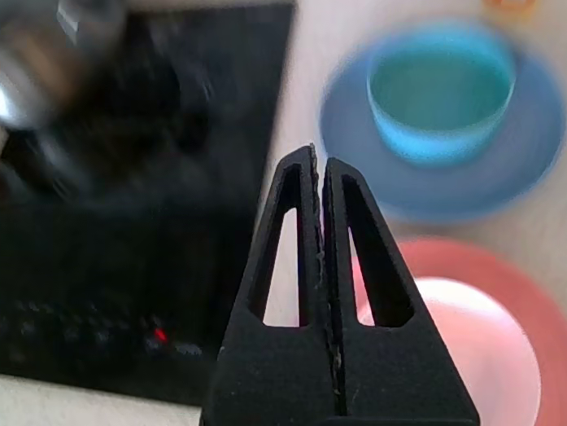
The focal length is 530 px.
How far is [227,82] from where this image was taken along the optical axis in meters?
0.530

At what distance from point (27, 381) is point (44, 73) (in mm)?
258

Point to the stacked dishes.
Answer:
(456,137)

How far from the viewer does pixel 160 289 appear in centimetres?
43.5

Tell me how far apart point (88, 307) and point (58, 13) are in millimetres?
243

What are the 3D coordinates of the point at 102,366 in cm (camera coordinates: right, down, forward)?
(-14.3, 12.2, 41.7)

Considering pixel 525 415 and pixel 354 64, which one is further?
pixel 354 64

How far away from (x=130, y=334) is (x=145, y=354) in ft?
0.073

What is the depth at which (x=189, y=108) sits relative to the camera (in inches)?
20.47

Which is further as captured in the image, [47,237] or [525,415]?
[47,237]

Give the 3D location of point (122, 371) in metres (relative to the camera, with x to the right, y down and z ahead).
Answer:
(-0.126, 0.123, 0.412)

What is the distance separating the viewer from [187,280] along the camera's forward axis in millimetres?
434

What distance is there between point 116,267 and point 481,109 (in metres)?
0.335

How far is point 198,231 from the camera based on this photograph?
45.2cm

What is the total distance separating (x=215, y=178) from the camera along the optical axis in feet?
1.557

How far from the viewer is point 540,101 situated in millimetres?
430

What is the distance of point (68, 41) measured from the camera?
1.409 feet

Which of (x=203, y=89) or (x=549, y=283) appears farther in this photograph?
(x=203, y=89)
